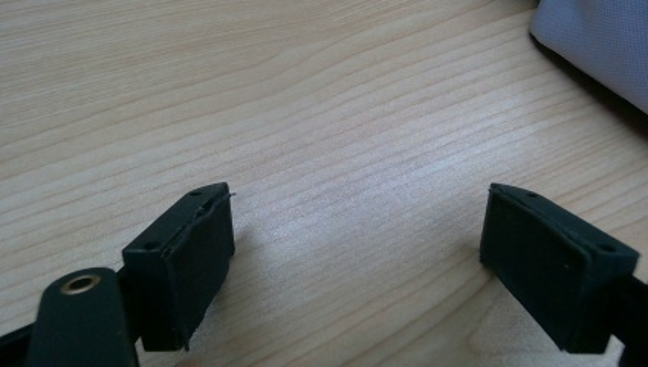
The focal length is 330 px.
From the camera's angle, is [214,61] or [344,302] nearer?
[344,302]

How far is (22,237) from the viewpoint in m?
0.10

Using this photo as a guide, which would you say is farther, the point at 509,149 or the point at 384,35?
the point at 384,35

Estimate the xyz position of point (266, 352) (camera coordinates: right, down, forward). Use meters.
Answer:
(-0.015, 0.046, 0.089)

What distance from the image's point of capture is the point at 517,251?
7.6cm

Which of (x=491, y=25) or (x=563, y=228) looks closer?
(x=563, y=228)

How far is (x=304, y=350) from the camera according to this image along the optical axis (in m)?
0.09

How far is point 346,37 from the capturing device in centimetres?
14.9

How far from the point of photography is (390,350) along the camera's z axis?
0.293 ft

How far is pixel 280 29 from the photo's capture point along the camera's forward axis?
152mm

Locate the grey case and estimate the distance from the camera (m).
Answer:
[596, 42], 0.121 m

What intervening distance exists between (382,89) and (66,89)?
13.0 cm

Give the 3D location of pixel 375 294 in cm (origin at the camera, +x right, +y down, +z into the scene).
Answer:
(1.5, 3.2, 9.6)

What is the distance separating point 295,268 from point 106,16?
0.15m

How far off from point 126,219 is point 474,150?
0.401 ft

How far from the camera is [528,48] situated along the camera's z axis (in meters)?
0.15

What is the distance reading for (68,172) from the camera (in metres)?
0.12

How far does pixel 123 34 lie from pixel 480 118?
0.528ft
